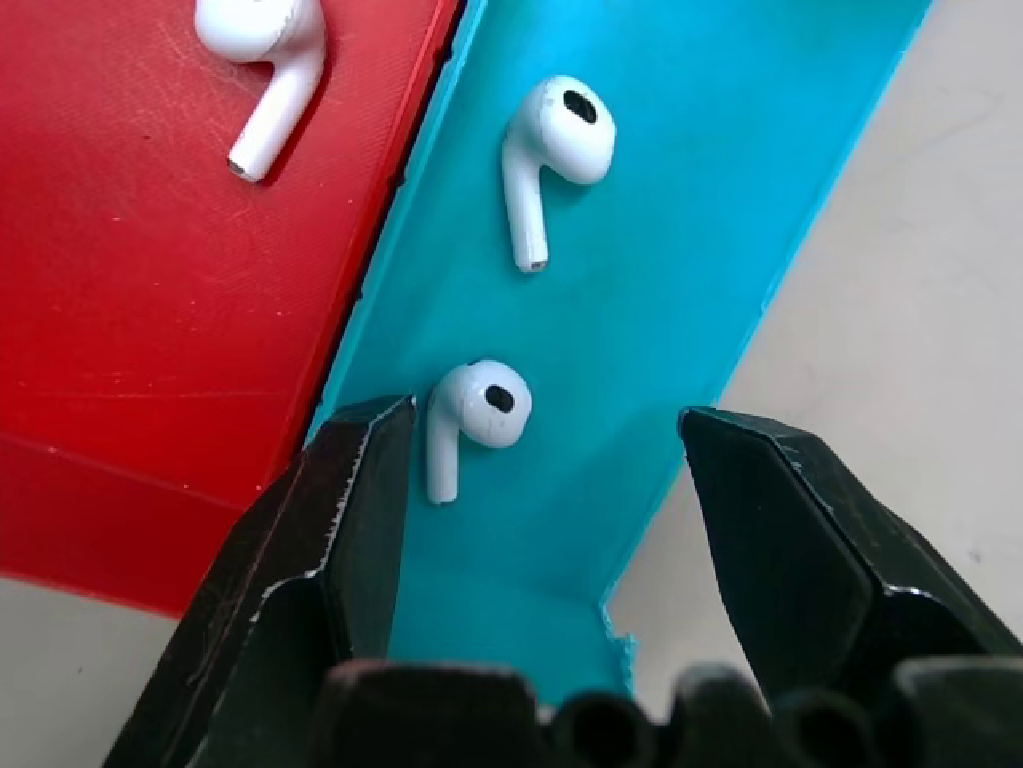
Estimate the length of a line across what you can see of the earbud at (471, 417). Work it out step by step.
Actual size ~ 2.3 cm
Opposite edges: (425, 461), (517, 374)
Size in pixels = sqrt((517 - 425)**2 + (461 - 374)**2) = 127 px
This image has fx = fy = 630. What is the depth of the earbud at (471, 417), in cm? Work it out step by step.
Depth = focal length * actual size / size in pixels = 630 * 2.3 / 127 = 11.4 cm
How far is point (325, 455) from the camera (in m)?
0.078
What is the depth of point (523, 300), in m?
0.109
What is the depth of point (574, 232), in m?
0.106
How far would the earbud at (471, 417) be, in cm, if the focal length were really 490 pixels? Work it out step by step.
Depth = focal length * actual size / size in pixels = 490 * 2.3 / 127 = 8.9 cm
